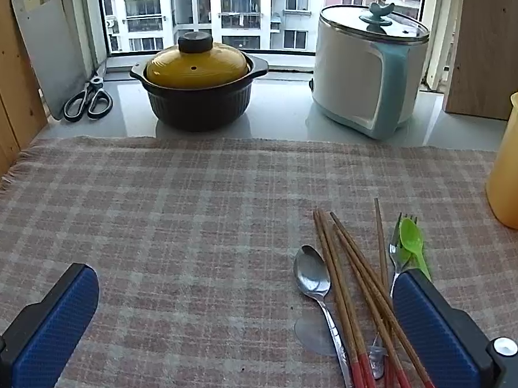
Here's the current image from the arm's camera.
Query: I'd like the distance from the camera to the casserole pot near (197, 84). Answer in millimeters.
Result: 454
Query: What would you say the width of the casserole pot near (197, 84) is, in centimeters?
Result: 15.5
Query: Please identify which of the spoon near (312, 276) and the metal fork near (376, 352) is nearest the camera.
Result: metal fork
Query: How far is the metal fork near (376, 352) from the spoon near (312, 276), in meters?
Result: 0.092
